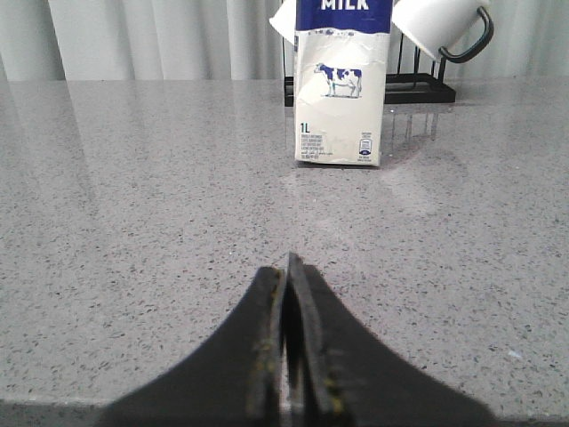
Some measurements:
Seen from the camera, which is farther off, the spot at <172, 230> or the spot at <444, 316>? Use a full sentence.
For the spot at <172, 230> versus the spot at <444, 316>, the deeper object is the spot at <172, 230>.

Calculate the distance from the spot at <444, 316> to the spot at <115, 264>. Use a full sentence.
Measured in 3D, the distance from the spot at <444, 316> to the spot at <115, 264> is 7.3 in.

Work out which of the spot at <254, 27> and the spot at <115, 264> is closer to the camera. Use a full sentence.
Checking the spot at <254, 27> against the spot at <115, 264>, the one with less depth is the spot at <115, 264>.

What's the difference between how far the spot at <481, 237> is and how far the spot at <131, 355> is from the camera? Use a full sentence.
Along the viewing axis, the spot at <481, 237> lies beyond the spot at <131, 355> by 3.2 in.

